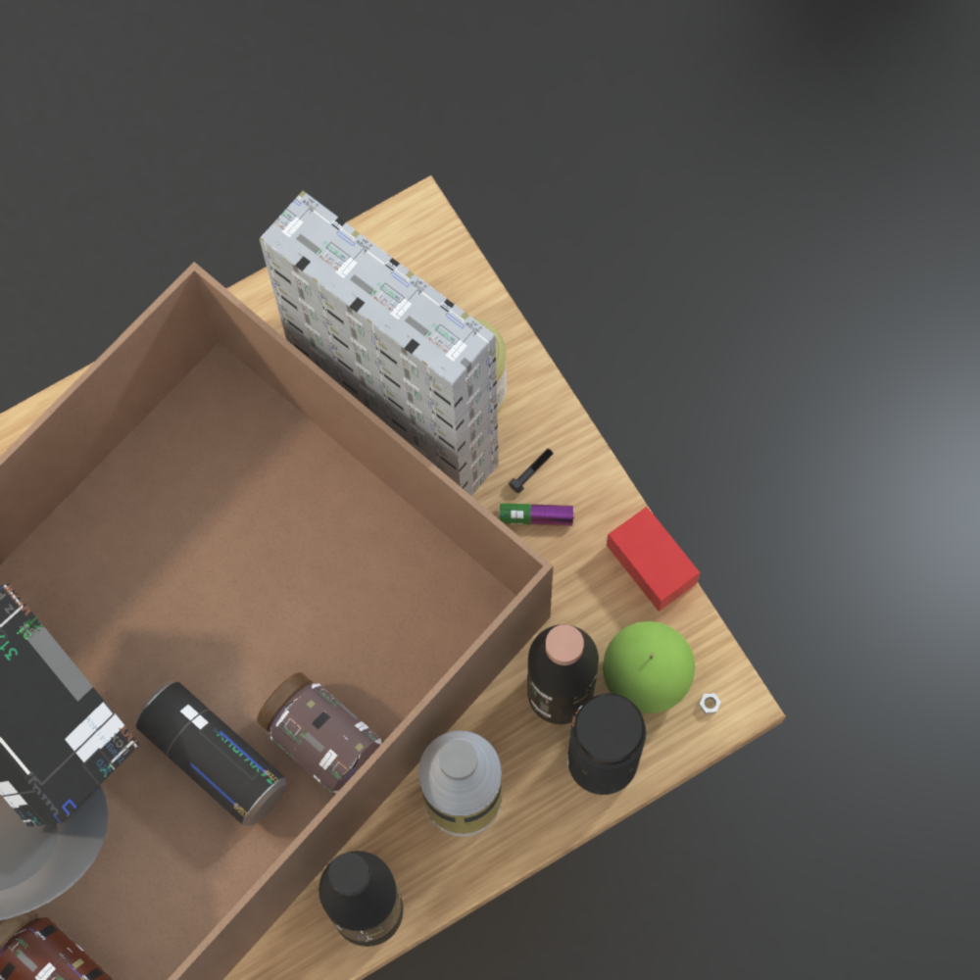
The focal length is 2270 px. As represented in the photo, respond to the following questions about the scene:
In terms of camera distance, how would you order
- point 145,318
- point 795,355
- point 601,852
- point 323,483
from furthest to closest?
point 795,355, point 601,852, point 323,483, point 145,318

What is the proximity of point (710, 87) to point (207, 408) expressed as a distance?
118.9cm

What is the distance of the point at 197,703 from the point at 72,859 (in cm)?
17.0

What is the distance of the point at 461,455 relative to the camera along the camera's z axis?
6.184 feet

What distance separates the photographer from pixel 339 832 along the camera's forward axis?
186.8 centimetres

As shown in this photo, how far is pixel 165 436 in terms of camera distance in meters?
2.038

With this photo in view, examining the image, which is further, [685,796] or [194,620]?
[685,796]

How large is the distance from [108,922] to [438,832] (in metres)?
0.287

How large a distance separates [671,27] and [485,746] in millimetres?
1480

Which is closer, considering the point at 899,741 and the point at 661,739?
the point at 661,739

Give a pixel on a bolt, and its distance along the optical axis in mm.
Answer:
[529,471], 2017 mm

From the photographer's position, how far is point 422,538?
2.007 meters

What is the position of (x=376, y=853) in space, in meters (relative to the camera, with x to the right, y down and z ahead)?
(-0.096, 0.308, 1.928)

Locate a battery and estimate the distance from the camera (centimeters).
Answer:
(536, 514), 199.7 centimeters

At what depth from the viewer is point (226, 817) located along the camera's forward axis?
6.350 ft

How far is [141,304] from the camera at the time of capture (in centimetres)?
291.6

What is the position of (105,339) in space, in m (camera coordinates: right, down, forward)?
(-0.491, -0.192, 2.902)

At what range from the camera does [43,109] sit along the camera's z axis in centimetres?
300.0

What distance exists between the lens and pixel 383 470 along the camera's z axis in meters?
1.985
